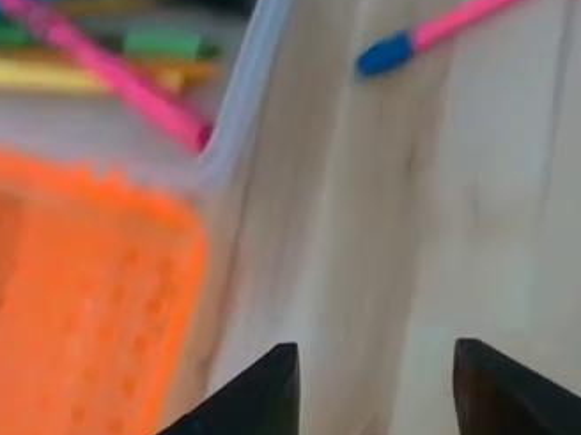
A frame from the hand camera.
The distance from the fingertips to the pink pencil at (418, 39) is 0.179m.
